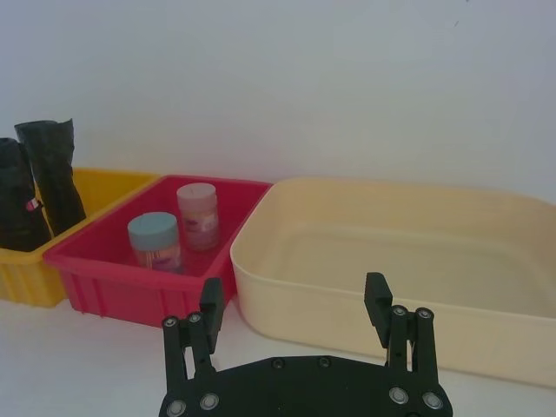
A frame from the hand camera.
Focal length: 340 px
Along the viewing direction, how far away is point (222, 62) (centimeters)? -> Estimated at 49.0 centimeters.
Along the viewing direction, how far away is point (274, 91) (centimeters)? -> Estimated at 48.8 centimeters.
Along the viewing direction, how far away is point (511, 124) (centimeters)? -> Estimated at 41.2 centimeters.
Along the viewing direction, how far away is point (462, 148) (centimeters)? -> Estimated at 44.3 centimeters.
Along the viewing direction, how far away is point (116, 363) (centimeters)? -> Estimated at 30.0 centimeters.
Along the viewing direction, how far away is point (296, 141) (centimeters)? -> Estimated at 51.2 centimeters.
